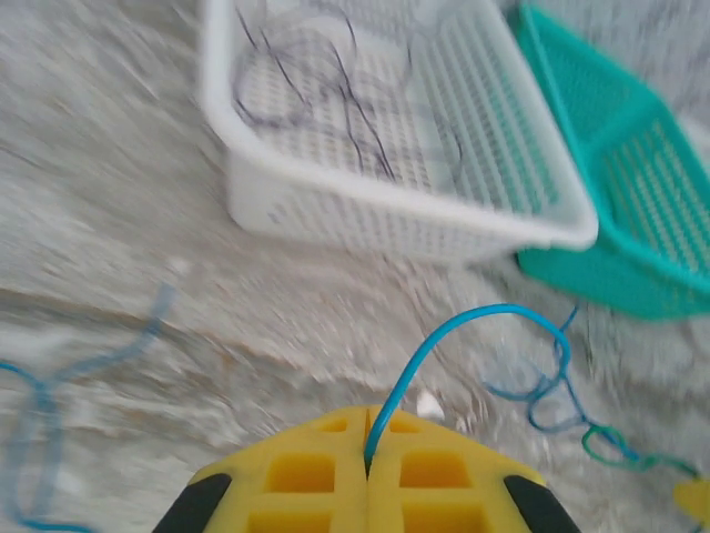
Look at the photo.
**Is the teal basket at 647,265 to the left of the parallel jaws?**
No.

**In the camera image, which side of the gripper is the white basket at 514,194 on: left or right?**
Right.

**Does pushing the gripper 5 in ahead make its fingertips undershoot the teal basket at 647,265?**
Yes.

